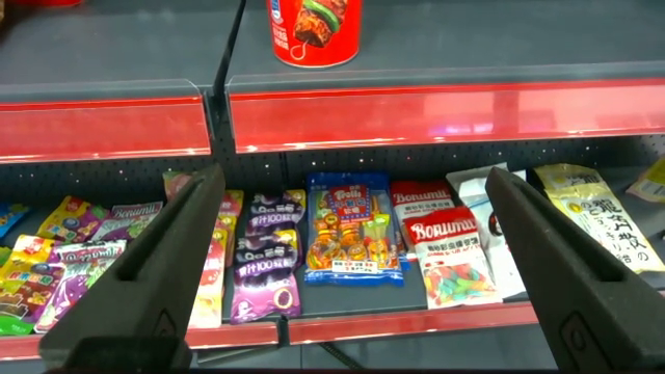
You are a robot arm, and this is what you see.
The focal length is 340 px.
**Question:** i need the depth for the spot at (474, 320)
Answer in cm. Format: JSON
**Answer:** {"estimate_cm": 55.2}

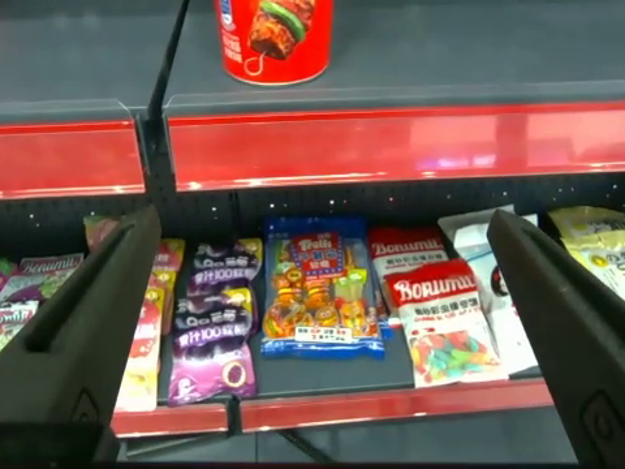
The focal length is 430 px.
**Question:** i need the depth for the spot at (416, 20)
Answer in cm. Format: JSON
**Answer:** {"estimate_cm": 33.8}

